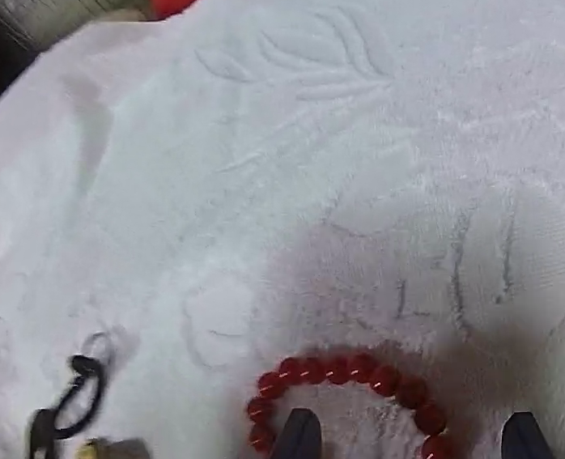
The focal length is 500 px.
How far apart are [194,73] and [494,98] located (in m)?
0.25

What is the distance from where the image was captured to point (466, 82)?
0.607ft

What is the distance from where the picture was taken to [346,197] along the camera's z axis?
187mm

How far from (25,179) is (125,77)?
17.1cm

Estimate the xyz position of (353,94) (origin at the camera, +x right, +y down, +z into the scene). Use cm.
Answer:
(3.0, -6.3, 22.3)

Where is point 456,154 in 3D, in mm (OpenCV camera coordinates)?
(61, -28, 168)

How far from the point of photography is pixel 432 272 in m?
0.15

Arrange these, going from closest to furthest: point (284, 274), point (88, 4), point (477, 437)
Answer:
point (477, 437) → point (284, 274) → point (88, 4)

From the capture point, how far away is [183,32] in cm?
46.5

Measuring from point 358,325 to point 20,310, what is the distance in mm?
332

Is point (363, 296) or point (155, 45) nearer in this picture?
point (363, 296)

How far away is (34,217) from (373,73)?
1.319 ft

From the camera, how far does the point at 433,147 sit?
17.6 cm

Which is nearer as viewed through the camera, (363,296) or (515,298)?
(515,298)

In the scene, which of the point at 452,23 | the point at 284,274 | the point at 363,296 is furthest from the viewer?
the point at 452,23

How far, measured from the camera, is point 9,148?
21.85 inches

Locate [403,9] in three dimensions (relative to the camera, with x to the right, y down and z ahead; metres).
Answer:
(0.058, -0.120, 0.244)

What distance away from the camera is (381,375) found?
0.456ft

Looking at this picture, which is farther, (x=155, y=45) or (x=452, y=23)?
(x=155, y=45)

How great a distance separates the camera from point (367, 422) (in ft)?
0.46

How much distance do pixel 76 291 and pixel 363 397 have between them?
0.23 meters

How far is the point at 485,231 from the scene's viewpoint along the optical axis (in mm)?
147

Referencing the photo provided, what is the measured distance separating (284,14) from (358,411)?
10.94 inches
